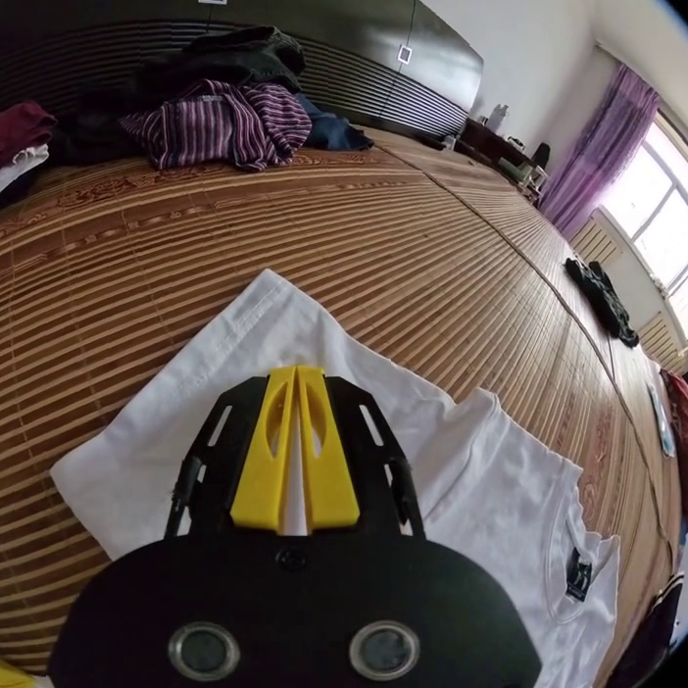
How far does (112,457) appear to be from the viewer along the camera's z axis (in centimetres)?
14.8

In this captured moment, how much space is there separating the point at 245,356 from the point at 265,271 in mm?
107

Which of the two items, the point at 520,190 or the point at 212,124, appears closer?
the point at 212,124

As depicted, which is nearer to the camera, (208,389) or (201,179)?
(208,389)

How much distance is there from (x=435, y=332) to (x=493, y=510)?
0.223 m

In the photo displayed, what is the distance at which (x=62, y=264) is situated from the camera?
0.648 ft

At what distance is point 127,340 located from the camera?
0.198 meters

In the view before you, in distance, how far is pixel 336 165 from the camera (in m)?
0.556

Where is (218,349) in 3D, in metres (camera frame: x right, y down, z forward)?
(-0.111, 0.005, 0.226)

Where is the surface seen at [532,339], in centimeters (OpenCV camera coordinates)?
(35.7, -0.7, 46.1)

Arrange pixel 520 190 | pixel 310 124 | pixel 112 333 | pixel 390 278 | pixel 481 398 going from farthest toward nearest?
pixel 520 190, pixel 310 124, pixel 390 278, pixel 481 398, pixel 112 333

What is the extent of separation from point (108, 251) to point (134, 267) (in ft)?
0.165

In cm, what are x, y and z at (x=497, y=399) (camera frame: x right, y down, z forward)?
(19.3, 6.8, 31.8)

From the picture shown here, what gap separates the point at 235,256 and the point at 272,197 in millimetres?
162

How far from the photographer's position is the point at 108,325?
0.196 metres

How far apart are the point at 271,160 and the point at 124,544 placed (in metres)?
0.595

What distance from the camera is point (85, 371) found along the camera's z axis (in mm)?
167

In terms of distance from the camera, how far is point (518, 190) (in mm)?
1701

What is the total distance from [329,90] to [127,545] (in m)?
1.547

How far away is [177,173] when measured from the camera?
35.1cm

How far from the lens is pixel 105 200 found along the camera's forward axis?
0.266 meters

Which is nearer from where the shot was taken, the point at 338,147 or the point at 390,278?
the point at 390,278

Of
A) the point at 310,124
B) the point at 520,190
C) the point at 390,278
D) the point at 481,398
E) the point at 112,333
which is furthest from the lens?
the point at 520,190
